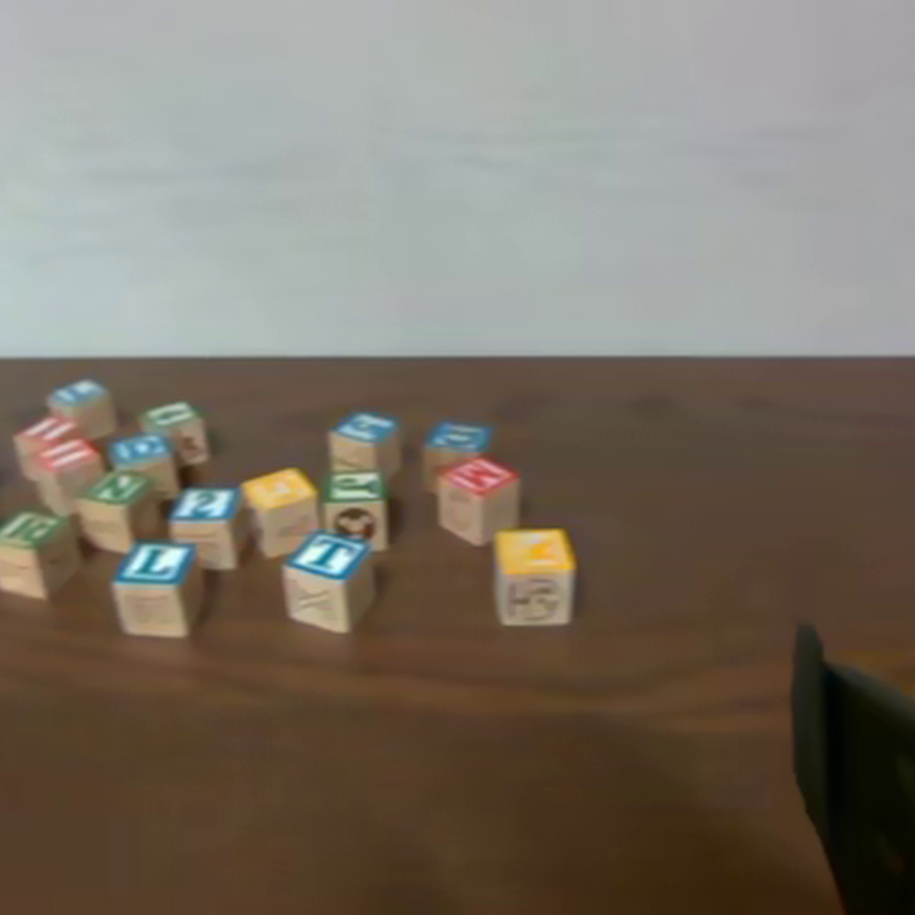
[request] Say how far the tool tip is from the yellow block at (535, 560).
(1) 10.2 cm (2) 16.6 cm (3) 27.1 cm (4) 44.3 cm
[reply] 3
